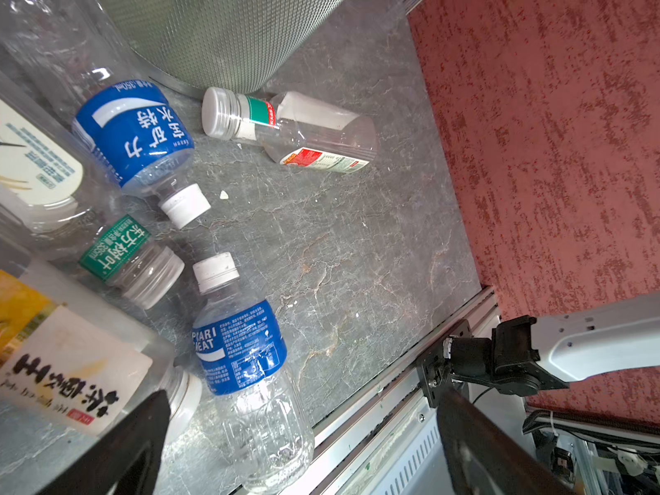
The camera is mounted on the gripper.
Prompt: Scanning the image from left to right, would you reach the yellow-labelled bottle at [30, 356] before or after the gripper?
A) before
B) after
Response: A

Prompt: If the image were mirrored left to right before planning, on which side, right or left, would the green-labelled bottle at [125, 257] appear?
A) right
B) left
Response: A

